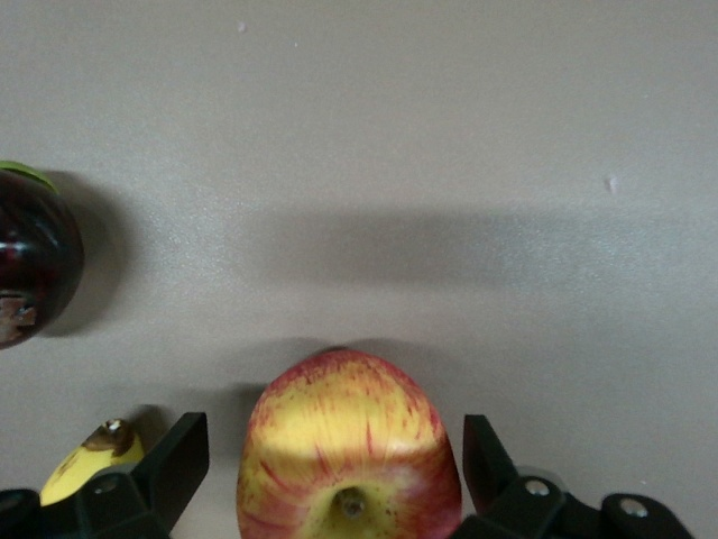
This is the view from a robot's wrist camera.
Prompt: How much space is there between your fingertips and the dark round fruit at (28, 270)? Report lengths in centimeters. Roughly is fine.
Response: 12 centimeters from the fingertips.

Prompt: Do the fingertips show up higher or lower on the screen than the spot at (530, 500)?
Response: The fingertips are higher in the photo.

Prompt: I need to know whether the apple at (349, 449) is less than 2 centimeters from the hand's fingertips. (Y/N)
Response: N

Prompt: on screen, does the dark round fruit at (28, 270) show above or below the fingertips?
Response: The dark round fruit at (28, 270) appears above the fingertips in the camera image.

